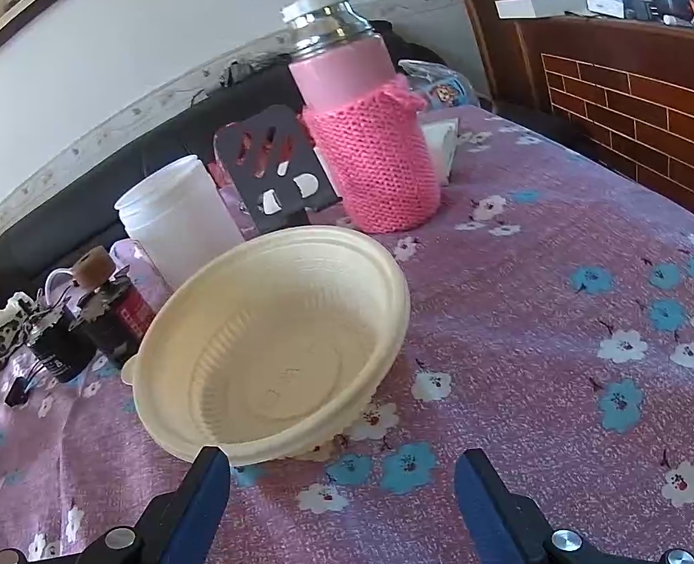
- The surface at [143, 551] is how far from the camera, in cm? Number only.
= 6.3
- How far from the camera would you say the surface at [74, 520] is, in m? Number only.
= 0.187
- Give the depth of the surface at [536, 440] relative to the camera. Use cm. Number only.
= 15.2
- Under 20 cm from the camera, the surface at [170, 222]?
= no
